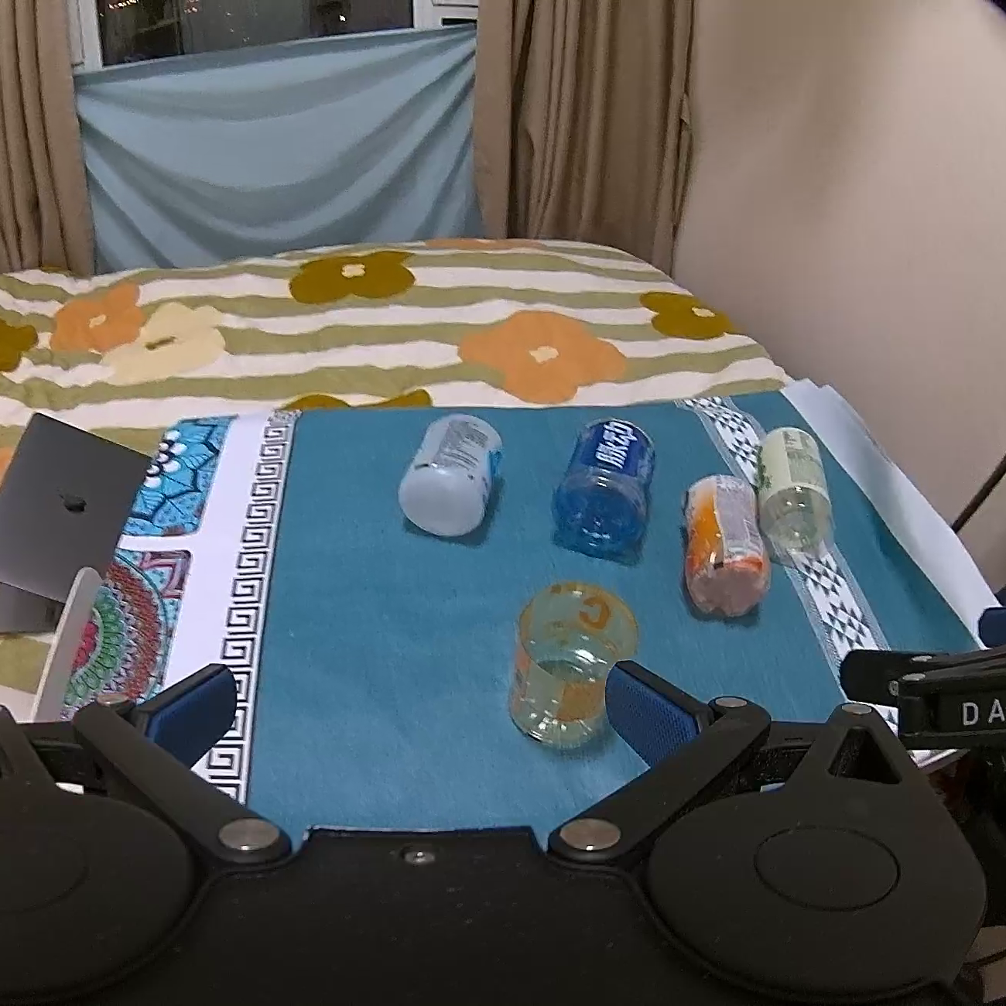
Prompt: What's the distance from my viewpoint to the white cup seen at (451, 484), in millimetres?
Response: 374 millimetres.

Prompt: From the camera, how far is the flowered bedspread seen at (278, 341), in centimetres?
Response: 96.2 centimetres.

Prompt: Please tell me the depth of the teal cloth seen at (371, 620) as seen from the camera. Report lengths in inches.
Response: 14.4 inches.

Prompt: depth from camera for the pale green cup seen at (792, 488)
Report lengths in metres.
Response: 0.363 metres.

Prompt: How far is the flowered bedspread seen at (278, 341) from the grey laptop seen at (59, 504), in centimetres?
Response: 50.1 centimetres.

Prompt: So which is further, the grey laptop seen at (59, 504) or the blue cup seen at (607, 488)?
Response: The grey laptop.

